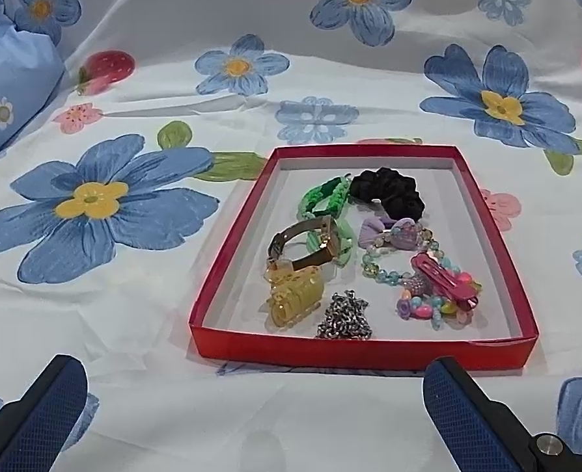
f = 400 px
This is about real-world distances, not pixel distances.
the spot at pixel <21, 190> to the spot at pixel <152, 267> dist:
25.0 cm
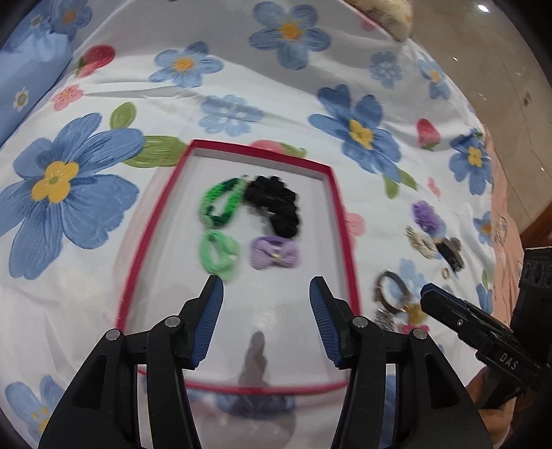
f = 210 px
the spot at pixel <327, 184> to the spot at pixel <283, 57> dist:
30.0 cm
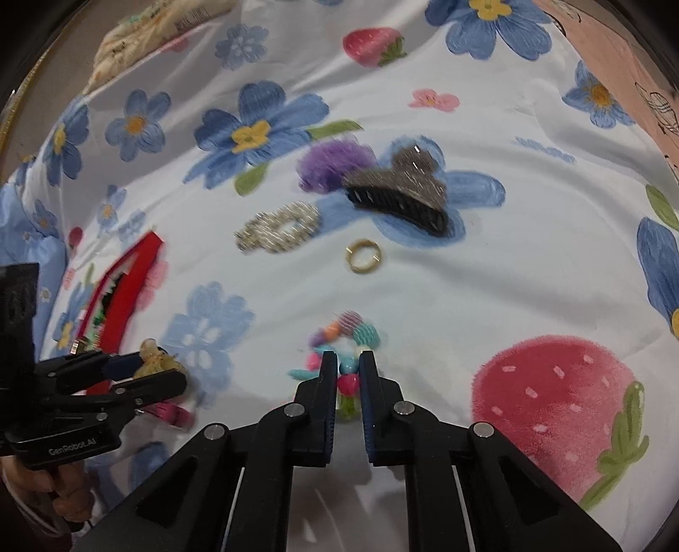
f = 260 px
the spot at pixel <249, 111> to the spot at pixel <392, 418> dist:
53.3 cm
